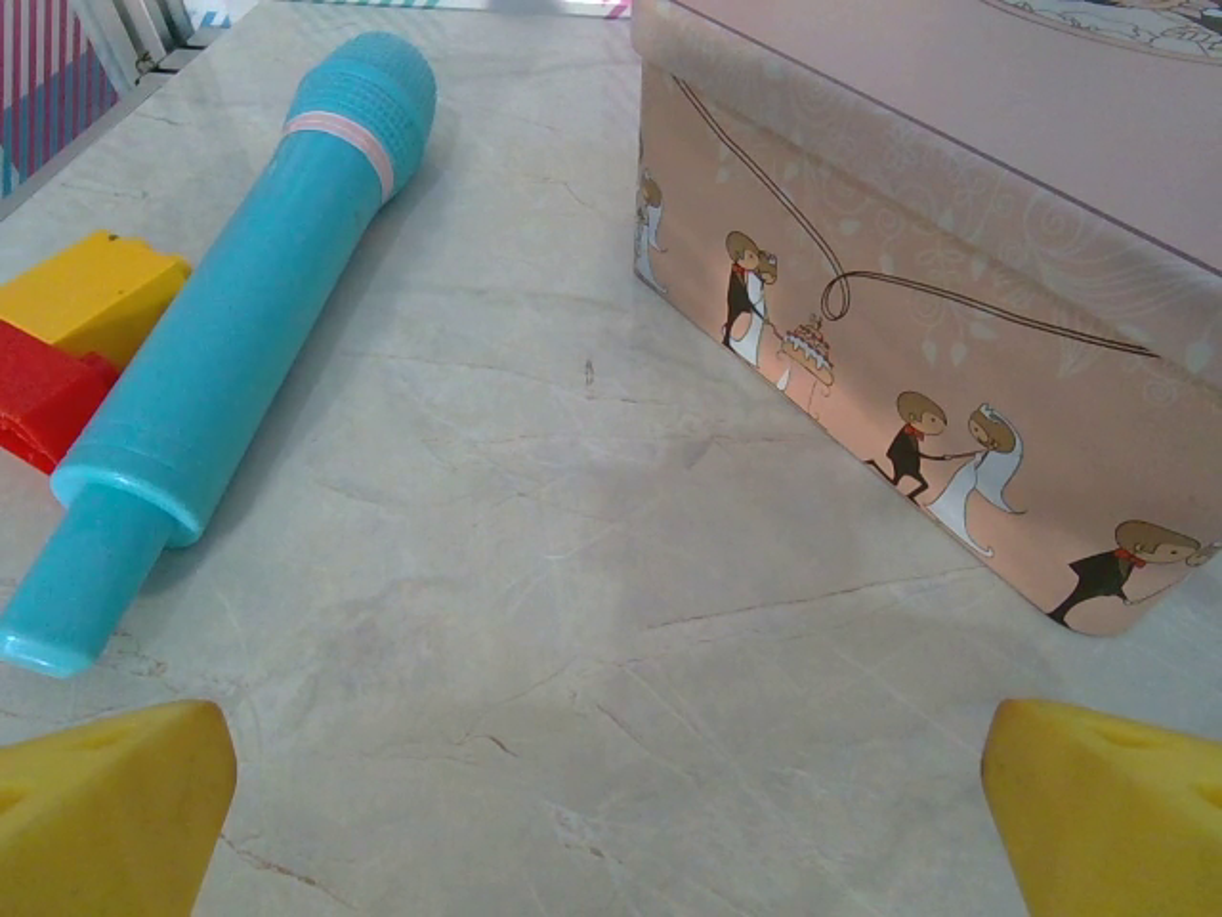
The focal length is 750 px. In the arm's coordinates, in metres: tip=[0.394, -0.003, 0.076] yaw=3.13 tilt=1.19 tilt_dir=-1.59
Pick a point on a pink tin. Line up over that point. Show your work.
Pink tin: pixel (955, 251)
Spot straight below the gripper: (599, 868)
Error right in the image ≈ 0.067 m
Error up in the image ≈ 0.088 m
Image right, in the arm's axes = (cos(yaw), sin(yaw)) = (cos(3.13), sin(3.13)) = (-1.000, 0.012)
Image up, in the arm's axes = (-sin(yaw), cos(yaw)) = (-0.012, -1.000)
Move = error right × image right + error up × image up = 0.067 × (-1.000, 0.012) + 0.088 × (-0.012, -1.000) = (-0.068, -0.087) m
Target = tip + move = (0.394, -0.003) + (-0.068, -0.087) = (0.326, -0.090) m
Distance to move = √((-0.068)² + (-0.087)²) = 0.110 m
Lined up before the move (within 0.02 m)? 0.110 ≥ 0.02, so no
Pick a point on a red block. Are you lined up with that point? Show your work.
Red block: pixel (39, 392)
Spot straight below the gripper: (599, 868)
Error right in the image ≈ -0.129 m
Error up in the image ≈ 0.091 m
Image right, in the arm's axes = (cos(yaw), sin(yaw)) = (cos(3.13), sin(3.13)) = (-1.000, 0.012)
Image up, in the arm's axes = (-sin(yaw), cos(yaw)) = (-0.012, -1.000)
Move = error right × image right + error up × image up = -0.129 × (-1.000, 0.012) + 0.091 × (-0.012, -1.000) = (0.128, -0.093) m
Target = tip + move = (0.394, -0.003) + (0.128, -0.093) = (0.522, -0.096) m
Distance to move = √(0.128² + (-0.093)²) = 0.158 m
Lined up (within 0.02 m)? 0.158 ≥ 0.02, so no
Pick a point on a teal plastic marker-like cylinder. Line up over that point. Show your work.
Teal plastic marker-like cylinder: pixel (231, 383)
Spot straight below the gripper: (599, 868)
Error right in the image ≈ -0.089 m
Error up in the image ≈ 0.099 m
Image right, in the arm's axes = (cos(yaw), sin(yaw)) = (cos(3.13), sin(3.13)) = (-1.000, 0.012)
Image up, in the arm's axes = (-sin(yaw), cos(yaw)) = (-0.012, -1.000)
Move = error right × image right + error up × image up = -0.089 × (-1.000, 0.012) + 0.099 × (-0.012, -1.000) = (0.088, -0.100) m
Target = tip + move = (0.394, -0.003) + (0.088, -0.100) = (0.482, -0.103) m
Distance to move = √(0.088² + (-0.100)²) = 0.133 m
Lined up before the move (within 0.02 m)? 0.133 ≥ 0.02, so no
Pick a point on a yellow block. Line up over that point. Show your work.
Yellow block: pixel (86, 287)
Spot straight below the gripper: (599, 868)
Error right in the image ≈ -0.133 m
Error up in the image ≈ 0.126 m
Image right, in the arm's axes = (cos(yaw), sin(yaw)) = (cos(3.13), sin(3.13)) = (-1.000, 0.012)
Image up, in the arm's axes = (-sin(yaw), cos(yaw)) = (-0.012, -1.000)
Move = error right × image right + error up × image up = -0.133 × (-1.000, 0.012) + 0.126 × (-0.012, -1.000) = (0.131, -0.128) m
Target = tip + move = (0.394, -0.003) + (0.131, -0.128) = (0.525, -0.131) m
Distance to move = √(0.131² + (-0.128)²) = 0.183 m
Lined up before the move (within 0.02 m)? 0.183 ≥ 0.02, so no
